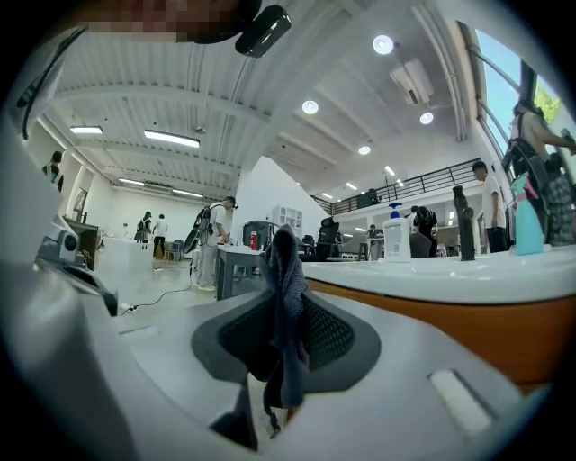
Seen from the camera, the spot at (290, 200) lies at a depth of 4.65 m.
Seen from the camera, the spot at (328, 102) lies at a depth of 4.09 m.
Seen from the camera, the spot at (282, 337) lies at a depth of 0.10 m.
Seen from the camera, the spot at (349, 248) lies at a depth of 1.82 m.
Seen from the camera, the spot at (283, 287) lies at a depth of 0.10 m.
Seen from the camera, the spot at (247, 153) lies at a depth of 2.83 m.
